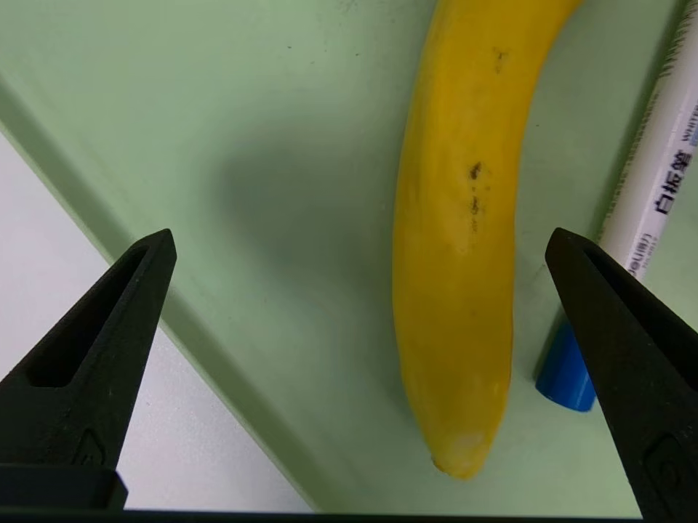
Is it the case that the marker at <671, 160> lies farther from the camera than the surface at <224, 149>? no
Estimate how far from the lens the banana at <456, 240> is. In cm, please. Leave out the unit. 12.9
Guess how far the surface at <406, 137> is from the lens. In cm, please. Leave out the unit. 14.0
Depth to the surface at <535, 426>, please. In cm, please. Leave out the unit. 17.0
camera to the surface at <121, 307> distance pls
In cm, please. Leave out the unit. 8.5
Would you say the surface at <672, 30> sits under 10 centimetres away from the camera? no
